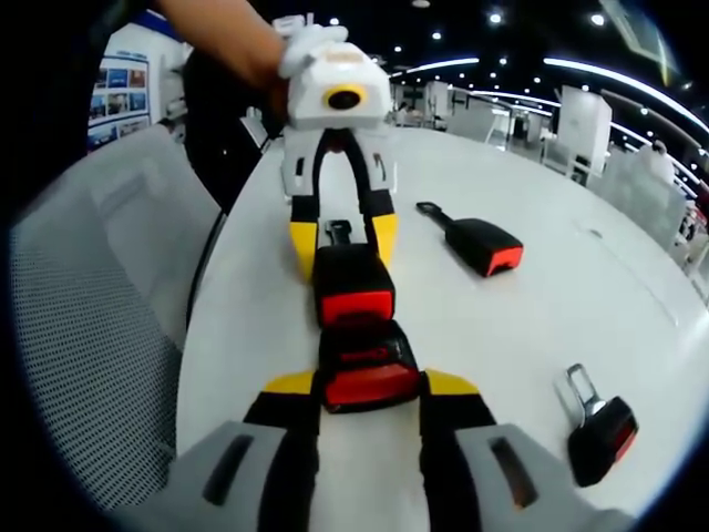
How far does the camera sit from the surface at [236, 302], in millimeters? 173
Less than 100mm between the lens and the surface at [320, 126]? Answer yes or no. No.
What's the range from the camera to the surface at [548, 197], in millimeters? 402
Along the viewing direction, how far away is the surface at [424, 162], in millimeters? 528
the depth at the surface at [548, 333], in millimeters? 137
